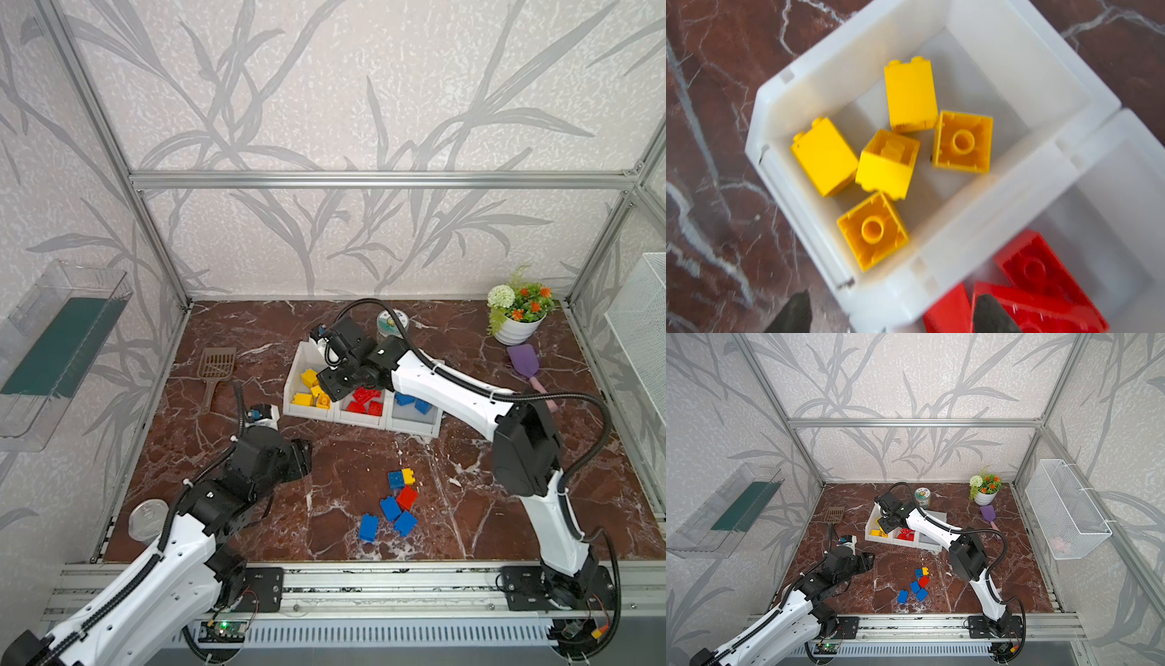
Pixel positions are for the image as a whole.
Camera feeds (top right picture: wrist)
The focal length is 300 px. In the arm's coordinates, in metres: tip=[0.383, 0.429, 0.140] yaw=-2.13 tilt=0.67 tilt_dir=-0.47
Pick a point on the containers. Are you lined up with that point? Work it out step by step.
Containers: at (1005, 16)
Where the gripper would land if lowered vertically: (898, 271)
Offset right in the image ≈ 0.059 m
Offset up in the image ≈ 0.124 m
Image right, in the arm's axes = (cos(yaw), sin(yaw)) = (cos(-2.13), sin(-2.13)) = (-0.531, -0.848)
Image up, in the arm's axes = (-sin(yaw), cos(yaw)) = (0.848, -0.531)
Move = offset right * image right + offset up * image up = 0.059 * (-0.531, -0.848) + 0.124 * (0.848, -0.531) = (0.074, -0.116) m
Goal = tip + move = (0.383, 0.429) + (0.074, -0.116) = (0.457, 0.313) m
Distance to move = sqrt(0.074^2 + (-0.116)^2) = 0.138 m
Lined up (within 0.02 m)? 0.138 >= 0.02, so no
